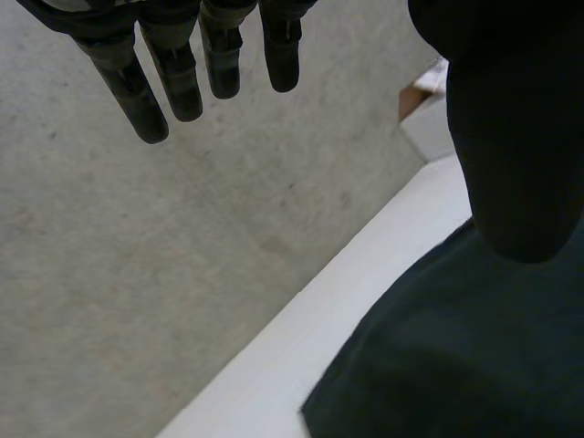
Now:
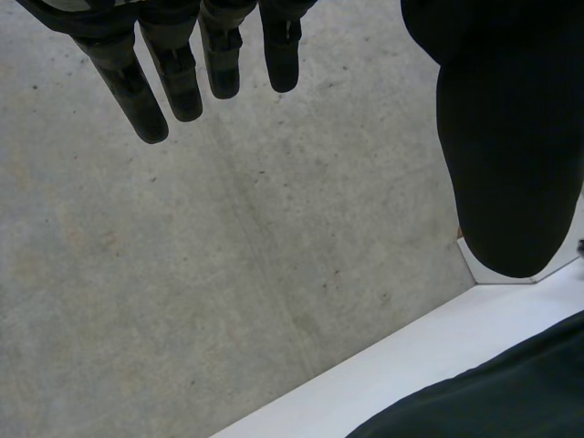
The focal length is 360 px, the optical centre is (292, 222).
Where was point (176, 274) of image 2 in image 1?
[119, 234]
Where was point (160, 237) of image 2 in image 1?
[86, 199]
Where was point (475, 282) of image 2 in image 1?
[424, 161]
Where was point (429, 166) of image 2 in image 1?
[357, 52]
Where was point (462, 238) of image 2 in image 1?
[405, 120]
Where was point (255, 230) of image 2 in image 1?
[193, 164]
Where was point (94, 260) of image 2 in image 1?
[15, 246]
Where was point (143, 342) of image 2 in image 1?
[108, 315]
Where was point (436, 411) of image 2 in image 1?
[440, 278]
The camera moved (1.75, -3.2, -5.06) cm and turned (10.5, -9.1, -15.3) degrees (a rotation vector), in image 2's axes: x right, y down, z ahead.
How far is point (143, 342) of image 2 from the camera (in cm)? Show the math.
In image 1: (108, 315)
Lens distortion: small
Corrected for the turn = (108, 315) rotated by (-10.5, 9.1, 15.3) degrees = (142, 334)
Shift in y = 334 − 342 = -8 px, too small to triangulate
Depth ≈ 65.3 cm
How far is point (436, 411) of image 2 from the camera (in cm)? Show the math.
In image 1: (440, 278)
Lens distortion: small
Corrected for the turn = (440, 278) rotated by (-10.5, 9.1, 15.3) degrees = (490, 407)
Shift in x = 490 − 436 = 54 px
Pixels from centre = 490 − 292 = 198 px
Depth = (focal length × move right − pixels from centre × move ahead) / shift = (360 × 1.75 − 198 × (-5.06)) / 54 = (630 − (-1001.88)) / 54 = 1631.88 / 54 = 30.2 cm
